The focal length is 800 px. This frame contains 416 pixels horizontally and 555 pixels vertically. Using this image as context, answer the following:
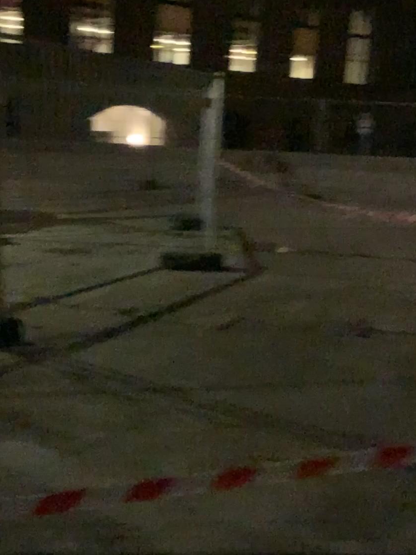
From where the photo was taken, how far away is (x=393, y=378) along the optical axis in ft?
15.1

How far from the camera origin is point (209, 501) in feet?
10.1

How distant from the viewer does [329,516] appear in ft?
9.85

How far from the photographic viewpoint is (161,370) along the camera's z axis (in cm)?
458

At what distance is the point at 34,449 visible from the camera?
3.44 meters

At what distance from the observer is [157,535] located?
9.12 feet

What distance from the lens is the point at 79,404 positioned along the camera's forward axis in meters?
3.99

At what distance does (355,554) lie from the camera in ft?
8.93

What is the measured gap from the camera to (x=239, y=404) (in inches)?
162
